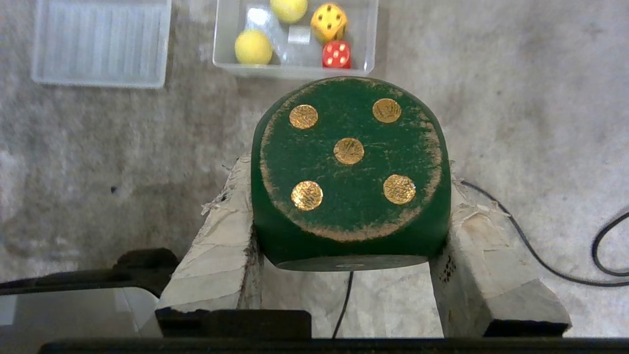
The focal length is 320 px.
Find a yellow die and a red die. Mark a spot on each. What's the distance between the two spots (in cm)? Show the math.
Yellow die: pixel (328, 23), depth ≈ 53.0 cm
Red die: pixel (337, 50), depth ≈ 52.7 cm
Offset across the image ≈ 4.9 cm
Depth offset = 53.0 - 52.7 = 0.3 cm
Total distance = √(offset across the image² + depth offset²) = √(4.9² + 0.3²) = 4.9 cm
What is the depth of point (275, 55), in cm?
58.8
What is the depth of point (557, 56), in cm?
55.2
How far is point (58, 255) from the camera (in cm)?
61.0
